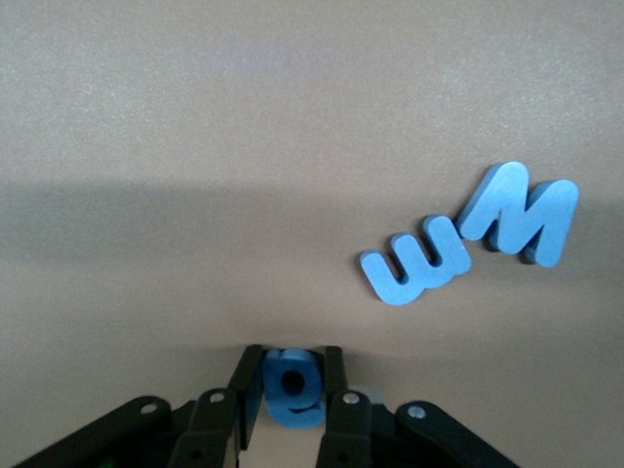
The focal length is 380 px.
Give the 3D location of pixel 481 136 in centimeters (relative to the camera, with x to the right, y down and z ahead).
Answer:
(6.0, -3.7, 13.7)

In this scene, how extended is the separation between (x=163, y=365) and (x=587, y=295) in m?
0.173

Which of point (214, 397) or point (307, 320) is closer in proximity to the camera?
point (214, 397)

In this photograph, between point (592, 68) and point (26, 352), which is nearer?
point (592, 68)

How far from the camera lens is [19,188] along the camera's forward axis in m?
0.145

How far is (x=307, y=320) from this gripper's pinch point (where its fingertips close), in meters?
0.032

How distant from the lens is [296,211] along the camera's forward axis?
0.144 meters

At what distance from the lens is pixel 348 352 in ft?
0.506

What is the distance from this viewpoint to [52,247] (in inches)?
5.87

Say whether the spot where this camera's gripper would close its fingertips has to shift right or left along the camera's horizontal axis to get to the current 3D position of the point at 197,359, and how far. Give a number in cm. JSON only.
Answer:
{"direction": "left", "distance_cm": 3.9}

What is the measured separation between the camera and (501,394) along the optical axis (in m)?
0.156

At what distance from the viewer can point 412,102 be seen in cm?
13.5

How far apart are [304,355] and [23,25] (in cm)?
15.8

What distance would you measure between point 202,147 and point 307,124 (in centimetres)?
4.0

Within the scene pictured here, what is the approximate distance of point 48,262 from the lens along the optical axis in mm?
150

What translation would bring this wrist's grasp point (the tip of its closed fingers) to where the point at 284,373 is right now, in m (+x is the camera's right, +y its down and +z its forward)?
(-0.002, -0.010, -0.018)

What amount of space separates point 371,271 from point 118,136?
107 millimetres

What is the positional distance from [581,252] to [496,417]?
0.076 metres

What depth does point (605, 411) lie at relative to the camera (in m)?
0.156

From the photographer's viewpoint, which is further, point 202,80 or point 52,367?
point 52,367

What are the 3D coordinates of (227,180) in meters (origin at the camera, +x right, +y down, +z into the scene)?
(-0.033, -0.022, 0.142)

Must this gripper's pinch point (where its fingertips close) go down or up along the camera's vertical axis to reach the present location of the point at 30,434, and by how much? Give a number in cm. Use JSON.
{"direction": "down", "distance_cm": 2.5}

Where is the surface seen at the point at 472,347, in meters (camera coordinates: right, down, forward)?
(0.064, 0.044, 0.152)

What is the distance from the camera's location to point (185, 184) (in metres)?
0.143

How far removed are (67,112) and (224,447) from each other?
0.129 m
